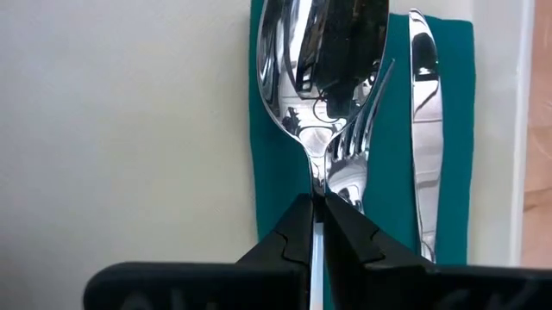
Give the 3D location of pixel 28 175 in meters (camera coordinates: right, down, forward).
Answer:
(-0.088, 0.006, 0.096)

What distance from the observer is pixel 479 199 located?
0.585 feet

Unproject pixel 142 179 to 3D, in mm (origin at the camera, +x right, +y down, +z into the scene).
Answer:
(-54, 9, 110)

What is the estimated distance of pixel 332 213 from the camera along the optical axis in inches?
3.27

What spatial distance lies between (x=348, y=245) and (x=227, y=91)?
82mm

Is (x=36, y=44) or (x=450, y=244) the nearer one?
(x=36, y=44)

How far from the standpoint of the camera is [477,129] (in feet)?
0.573

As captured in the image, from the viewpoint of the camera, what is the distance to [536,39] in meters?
0.196

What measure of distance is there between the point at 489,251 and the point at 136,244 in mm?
209

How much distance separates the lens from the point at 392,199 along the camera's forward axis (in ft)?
0.491

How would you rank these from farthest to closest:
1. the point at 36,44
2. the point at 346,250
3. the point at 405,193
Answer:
the point at 405,193
the point at 36,44
the point at 346,250

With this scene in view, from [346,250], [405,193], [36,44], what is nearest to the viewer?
[346,250]

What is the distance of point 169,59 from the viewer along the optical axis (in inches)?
4.32

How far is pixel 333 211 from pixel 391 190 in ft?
0.254

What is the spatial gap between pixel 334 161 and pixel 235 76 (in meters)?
0.057

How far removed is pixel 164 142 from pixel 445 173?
0.152 m

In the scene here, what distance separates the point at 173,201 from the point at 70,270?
44 mm

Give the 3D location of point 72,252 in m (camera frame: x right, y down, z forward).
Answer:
(-0.077, 0.036, 0.103)

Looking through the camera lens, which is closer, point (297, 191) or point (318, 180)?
point (318, 180)

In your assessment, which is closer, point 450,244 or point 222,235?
point 222,235

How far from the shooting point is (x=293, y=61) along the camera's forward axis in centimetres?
9.3

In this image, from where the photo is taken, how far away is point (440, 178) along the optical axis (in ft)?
0.522

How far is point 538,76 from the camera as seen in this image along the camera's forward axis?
0.659 feet
